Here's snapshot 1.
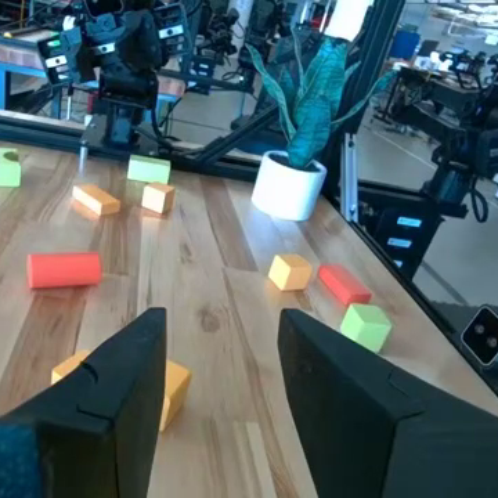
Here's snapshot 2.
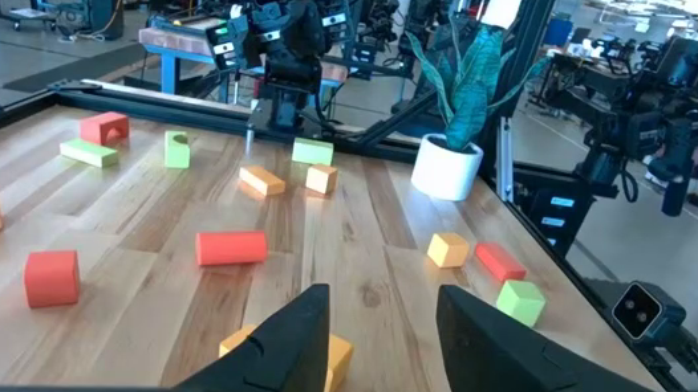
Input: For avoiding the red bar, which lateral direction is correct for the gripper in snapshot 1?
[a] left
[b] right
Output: [b]
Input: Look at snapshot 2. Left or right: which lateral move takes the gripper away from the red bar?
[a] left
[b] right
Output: [b]
